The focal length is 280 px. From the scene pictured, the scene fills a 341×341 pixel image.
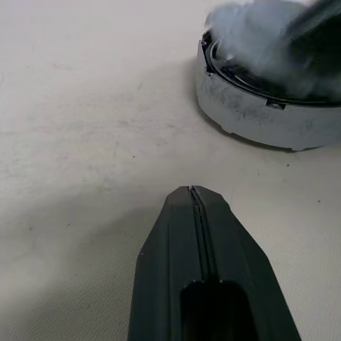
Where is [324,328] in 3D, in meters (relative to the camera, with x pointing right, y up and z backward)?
(0.049, -0.051, -0.089)

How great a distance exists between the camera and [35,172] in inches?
4.87

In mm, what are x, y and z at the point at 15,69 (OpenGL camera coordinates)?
(-101, 65, -179)

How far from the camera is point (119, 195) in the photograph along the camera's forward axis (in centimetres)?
11.8

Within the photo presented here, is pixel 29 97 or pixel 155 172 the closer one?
pixel 155 172

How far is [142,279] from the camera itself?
0.062 meters

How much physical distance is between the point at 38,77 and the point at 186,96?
3.67 inches

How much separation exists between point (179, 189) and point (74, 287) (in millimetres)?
48

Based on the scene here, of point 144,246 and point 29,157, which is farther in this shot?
point 29,157

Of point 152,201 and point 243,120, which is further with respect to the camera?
point 243,120

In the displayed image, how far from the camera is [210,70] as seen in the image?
0.462ft

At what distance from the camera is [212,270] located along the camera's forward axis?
0.061 meters

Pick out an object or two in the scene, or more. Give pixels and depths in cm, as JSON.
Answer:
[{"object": "round motor housing", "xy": [259, 118], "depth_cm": 13.3}]

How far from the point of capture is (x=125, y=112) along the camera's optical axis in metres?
0.155

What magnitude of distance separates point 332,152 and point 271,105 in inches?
1.75

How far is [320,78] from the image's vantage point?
0.126 meters

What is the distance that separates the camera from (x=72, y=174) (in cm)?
12.4
